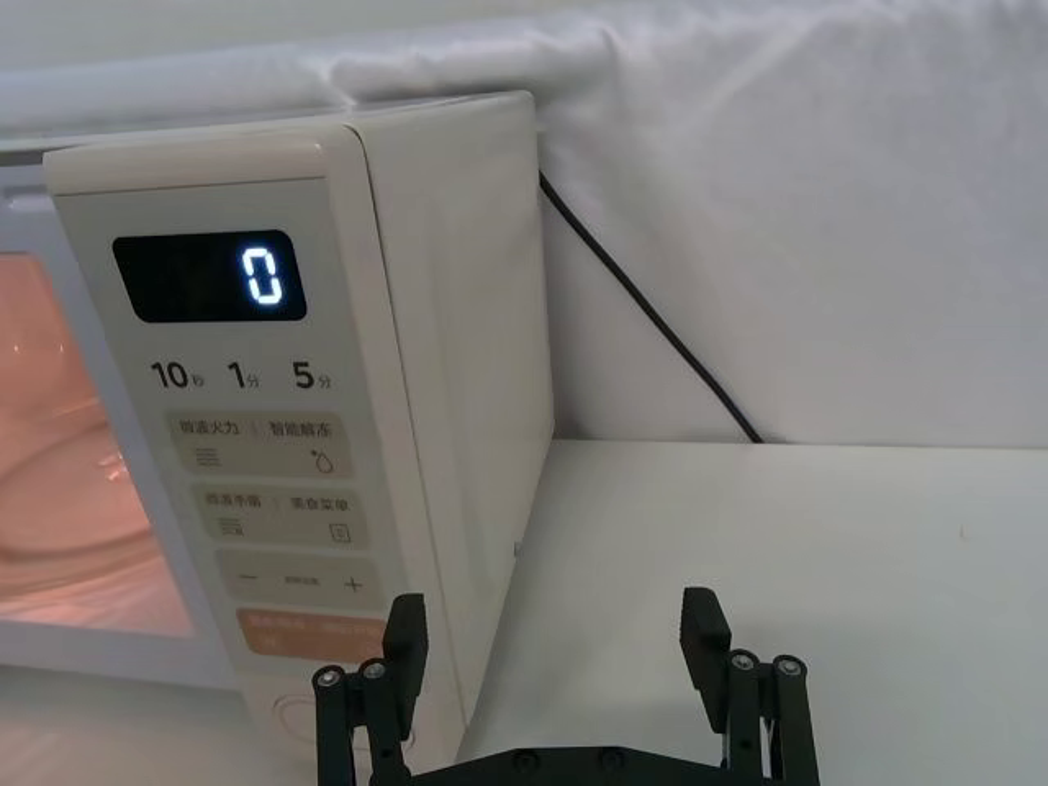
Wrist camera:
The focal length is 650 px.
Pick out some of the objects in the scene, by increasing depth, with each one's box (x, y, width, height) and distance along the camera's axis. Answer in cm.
1. white microwave oven: [0, 93, 552, 675]; 18.4 cm
2. white fabric curtain: [0, 0, 1048, 445]; 40.7 cm
3. black power cord: [540, 172, 225, 272]; 43.9 cm

